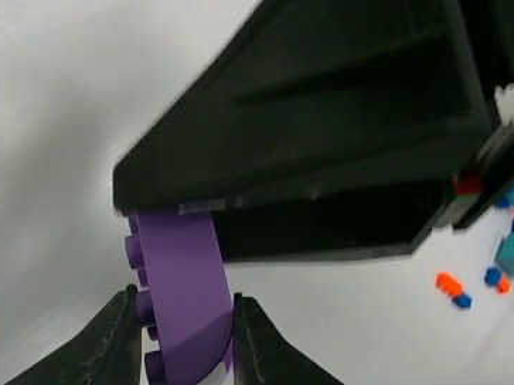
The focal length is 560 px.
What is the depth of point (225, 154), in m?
0.12
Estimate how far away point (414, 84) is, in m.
0.12
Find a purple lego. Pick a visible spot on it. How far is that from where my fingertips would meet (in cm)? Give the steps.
Where the fingertips would meet: pixel (188, 307), depth ~ 14.9 cm
Purple lego: pixel (184, 307), depth ~ 13.5 cm
Forward = object depth - fingertip depth = 13.5 - 14.9 = -1.4 cm
Right of the fingertips ~ 0.0 cm
Down from the fingertips ~ -0.2 cm
Straight-line distance = sqrt(forward**2 + right**2 + down**2) = sqrt((-1.4)**2 + 0.0**2 + (-0.2)**2) = 1.4 cm
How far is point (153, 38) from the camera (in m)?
0.34
